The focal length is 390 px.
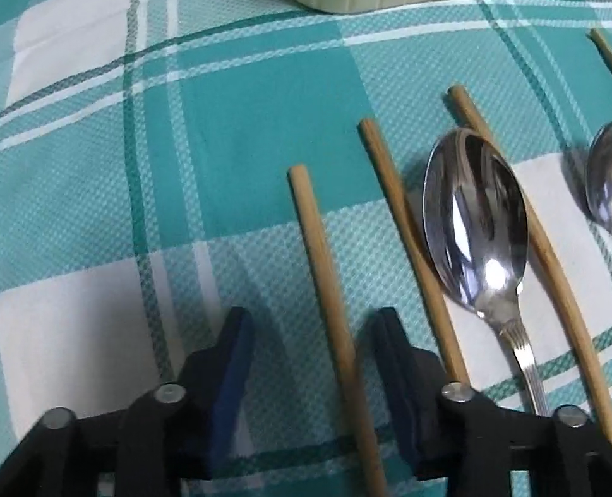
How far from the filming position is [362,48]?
0.483 ft

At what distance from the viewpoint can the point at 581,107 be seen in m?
0.140

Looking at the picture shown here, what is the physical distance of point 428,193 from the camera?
11.5 centimetres

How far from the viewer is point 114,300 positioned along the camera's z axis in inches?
5.00

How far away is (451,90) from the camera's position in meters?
0.140

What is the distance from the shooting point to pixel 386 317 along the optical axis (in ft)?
0.372

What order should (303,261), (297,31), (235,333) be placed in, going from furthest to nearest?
(297,31) → (303,261) → (235,333)

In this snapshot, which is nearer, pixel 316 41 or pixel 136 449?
pixel 136 449

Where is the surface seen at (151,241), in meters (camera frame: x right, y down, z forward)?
(-0.055, -0.002, 0.131)

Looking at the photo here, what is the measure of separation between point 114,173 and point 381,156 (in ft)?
0.335

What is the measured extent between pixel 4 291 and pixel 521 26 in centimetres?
27.0

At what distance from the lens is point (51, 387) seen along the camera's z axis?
120 mm

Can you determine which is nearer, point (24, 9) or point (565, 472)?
point (565, 472)

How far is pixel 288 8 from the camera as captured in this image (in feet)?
0.504

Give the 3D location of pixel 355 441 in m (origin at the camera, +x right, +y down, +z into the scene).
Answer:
(0.016, 0.063, 0.115)

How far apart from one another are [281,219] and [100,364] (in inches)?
3.32

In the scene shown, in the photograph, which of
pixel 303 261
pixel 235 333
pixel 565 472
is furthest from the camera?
pixel 303 261

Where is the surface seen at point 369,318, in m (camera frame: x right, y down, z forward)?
(0.020, 0.023, 0.125)

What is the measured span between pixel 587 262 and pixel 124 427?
16.0 cm

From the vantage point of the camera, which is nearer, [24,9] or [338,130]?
[338,130]

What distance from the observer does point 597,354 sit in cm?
11.3

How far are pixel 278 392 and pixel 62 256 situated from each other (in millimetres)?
96

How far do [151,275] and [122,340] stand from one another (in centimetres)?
2.6
